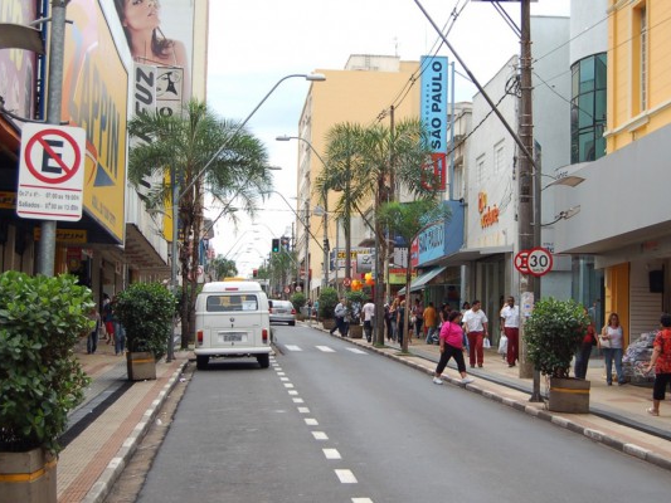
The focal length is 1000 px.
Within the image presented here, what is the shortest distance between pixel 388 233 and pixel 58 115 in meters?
27.0

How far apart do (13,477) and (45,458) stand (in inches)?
14.7

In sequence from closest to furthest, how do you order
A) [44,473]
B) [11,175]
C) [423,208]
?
[44,473]
[11,175]
[423,208]

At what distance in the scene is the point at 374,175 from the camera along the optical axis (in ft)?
124

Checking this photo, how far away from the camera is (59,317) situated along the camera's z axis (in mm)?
7759

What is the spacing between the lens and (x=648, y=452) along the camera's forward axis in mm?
11938

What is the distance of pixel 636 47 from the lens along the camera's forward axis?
2152 cm

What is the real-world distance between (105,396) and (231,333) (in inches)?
296

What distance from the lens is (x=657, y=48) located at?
65.8ft

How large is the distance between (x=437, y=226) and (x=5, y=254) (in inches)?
863

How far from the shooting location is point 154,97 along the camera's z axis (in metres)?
38.9

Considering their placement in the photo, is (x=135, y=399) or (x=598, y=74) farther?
(x=598, y=74)

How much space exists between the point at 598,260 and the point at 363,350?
43.7 feet

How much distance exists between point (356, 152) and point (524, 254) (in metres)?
19.0

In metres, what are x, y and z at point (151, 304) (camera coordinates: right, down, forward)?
(-3.95, 1.15, 21.76)

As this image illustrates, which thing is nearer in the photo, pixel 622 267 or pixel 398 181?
pixel 622 267

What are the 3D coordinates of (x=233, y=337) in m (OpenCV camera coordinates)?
(-2.54, 2.16, 25.16)

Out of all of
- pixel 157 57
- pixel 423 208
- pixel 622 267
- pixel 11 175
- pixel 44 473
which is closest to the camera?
pixel 44 473

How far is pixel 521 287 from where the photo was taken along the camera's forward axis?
21.4 metres

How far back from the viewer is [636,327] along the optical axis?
23399mm

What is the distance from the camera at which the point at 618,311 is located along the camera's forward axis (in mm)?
23729

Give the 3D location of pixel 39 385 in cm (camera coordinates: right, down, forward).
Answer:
(-222, 101, 764)

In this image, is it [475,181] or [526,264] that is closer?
[526,264]
